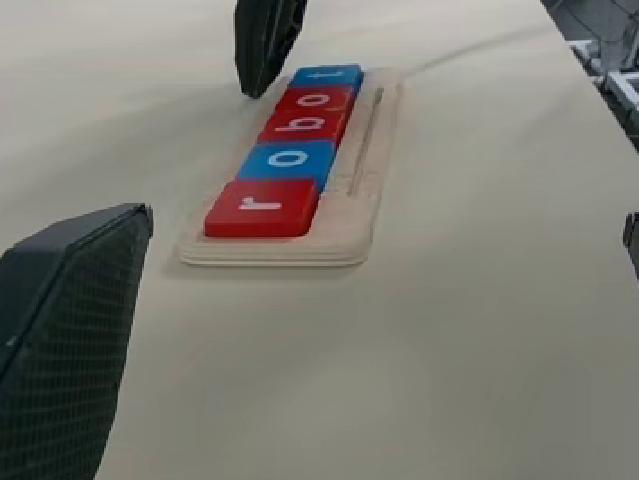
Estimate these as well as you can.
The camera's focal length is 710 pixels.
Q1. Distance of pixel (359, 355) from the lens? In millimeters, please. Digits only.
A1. 190

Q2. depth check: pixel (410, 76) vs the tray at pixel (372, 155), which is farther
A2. pixel (410, 76)

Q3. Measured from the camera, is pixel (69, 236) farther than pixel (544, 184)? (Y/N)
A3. N

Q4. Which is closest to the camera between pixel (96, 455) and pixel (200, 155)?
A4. pixel (96, 455)

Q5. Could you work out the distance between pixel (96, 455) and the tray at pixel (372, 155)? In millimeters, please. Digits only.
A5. 216

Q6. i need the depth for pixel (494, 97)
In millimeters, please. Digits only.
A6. 338

